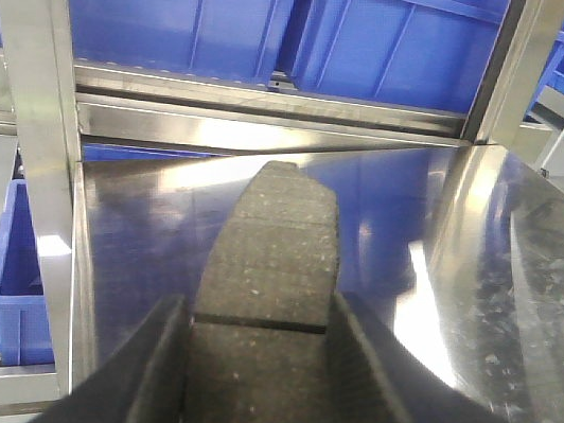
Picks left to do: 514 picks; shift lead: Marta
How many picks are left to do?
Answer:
514 picks
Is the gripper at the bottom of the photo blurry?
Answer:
Yes, it's blurry.
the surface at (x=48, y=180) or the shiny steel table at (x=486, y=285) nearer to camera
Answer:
shiny steel table at (x=486, y=285)
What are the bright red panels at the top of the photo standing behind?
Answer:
The panels at the top are blue, not red, and they stand behind a metal rail.
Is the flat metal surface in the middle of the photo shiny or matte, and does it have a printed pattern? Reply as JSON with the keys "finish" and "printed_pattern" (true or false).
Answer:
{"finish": "shiny", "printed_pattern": false}
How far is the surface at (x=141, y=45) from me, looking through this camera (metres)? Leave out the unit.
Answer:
0.696
